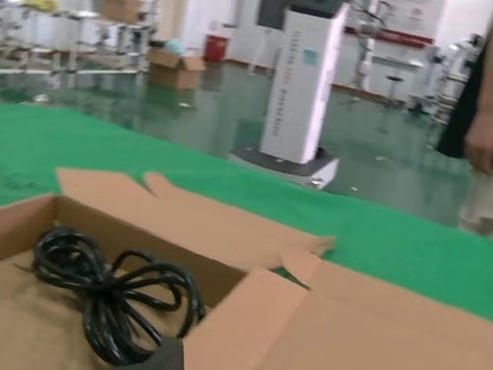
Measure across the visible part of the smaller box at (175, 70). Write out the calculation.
True size ≈ 58.9 cm
Edge pixels: (150, 65), (199, 75)
Apparent size = sqrt((199 - 150)^2 + (75 - 65)^2) = 50 px
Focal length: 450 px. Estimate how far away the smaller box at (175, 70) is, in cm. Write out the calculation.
Depth = focal length * true size / apparent size = 450 * 58.9 / 50 = 530.1 cm
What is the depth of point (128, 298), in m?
0.41
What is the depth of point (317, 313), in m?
0.36
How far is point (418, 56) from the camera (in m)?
6.46
